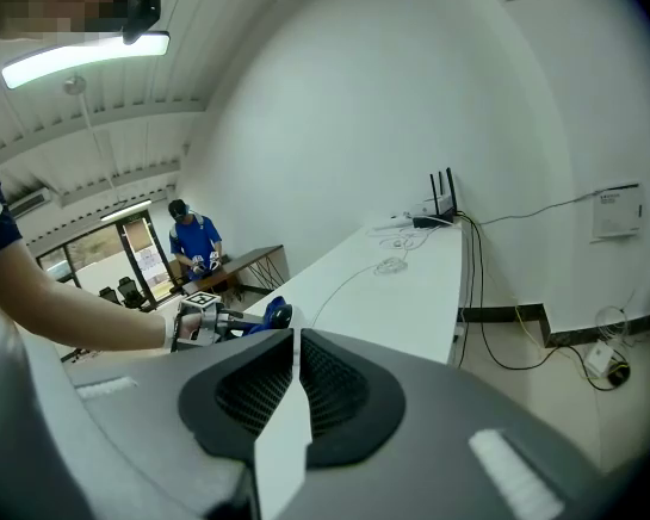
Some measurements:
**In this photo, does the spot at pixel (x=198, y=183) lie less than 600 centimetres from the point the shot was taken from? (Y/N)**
Y

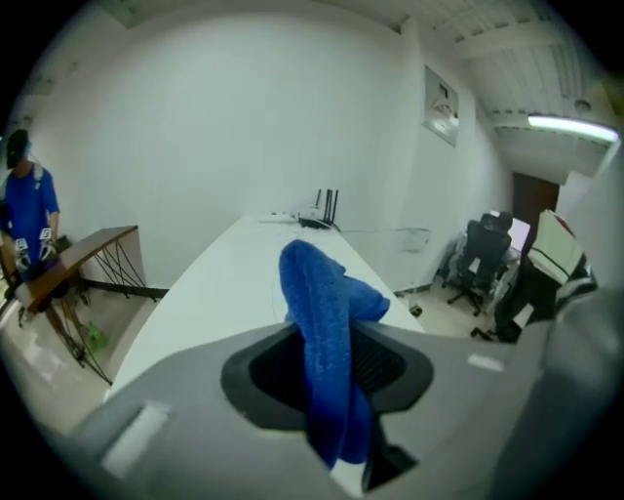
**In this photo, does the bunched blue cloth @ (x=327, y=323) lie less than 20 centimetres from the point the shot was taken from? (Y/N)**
Y

